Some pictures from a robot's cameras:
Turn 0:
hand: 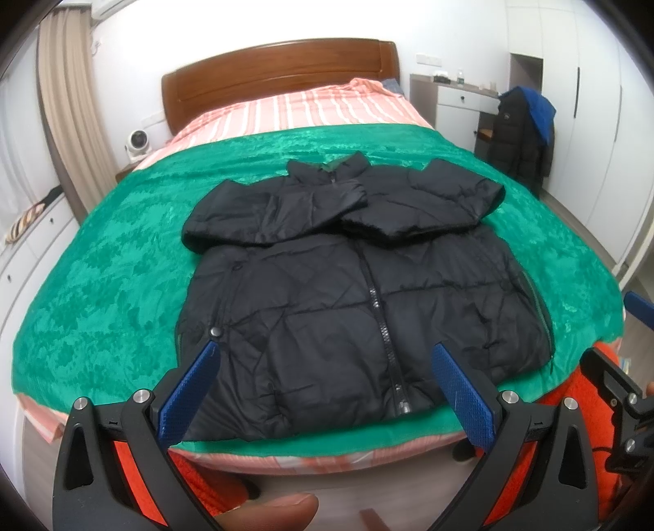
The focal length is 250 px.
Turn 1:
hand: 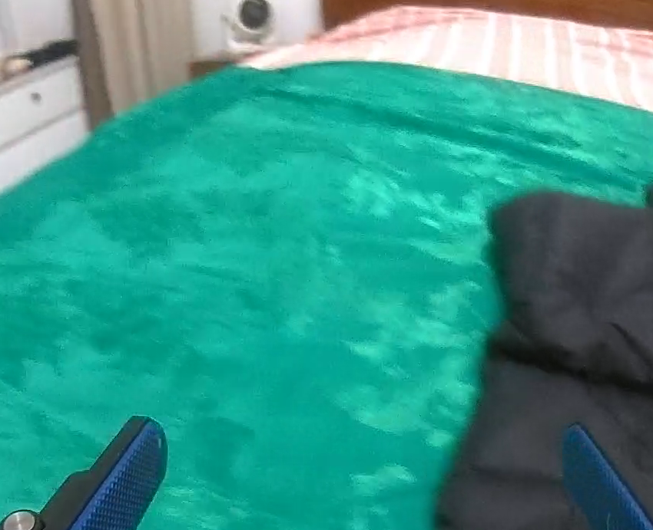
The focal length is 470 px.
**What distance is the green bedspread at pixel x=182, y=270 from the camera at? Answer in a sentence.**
The depth is 15.9 inches.

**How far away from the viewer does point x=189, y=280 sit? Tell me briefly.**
About 15.3 inches.

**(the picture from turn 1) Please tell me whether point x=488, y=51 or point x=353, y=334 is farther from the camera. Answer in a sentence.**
I'd go with point x=488, y=51.

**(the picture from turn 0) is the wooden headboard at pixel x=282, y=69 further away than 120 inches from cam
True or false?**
False.

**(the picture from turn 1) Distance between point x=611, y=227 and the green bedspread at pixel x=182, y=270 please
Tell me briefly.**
About 14.0 inches, straight-line.

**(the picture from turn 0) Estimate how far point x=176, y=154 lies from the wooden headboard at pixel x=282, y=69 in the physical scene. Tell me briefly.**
Best guess: 42.6 inches.

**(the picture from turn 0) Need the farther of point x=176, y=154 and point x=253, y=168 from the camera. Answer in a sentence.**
Point x=176, y=154 is farther.

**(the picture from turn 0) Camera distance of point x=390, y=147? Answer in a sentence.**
I'd say 31.6 inches.

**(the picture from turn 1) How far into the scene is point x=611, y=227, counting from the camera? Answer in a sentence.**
Its depth is about 12.5 inches.

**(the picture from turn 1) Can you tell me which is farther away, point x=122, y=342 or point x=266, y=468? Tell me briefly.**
Point x=122, y=342, I'd say.

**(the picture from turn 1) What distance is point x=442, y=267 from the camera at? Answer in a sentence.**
The camera is 15.4 inches from point x=442, y=267.

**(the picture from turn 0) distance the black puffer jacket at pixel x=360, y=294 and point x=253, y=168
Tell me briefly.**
Around 23.8 inches, point to point.

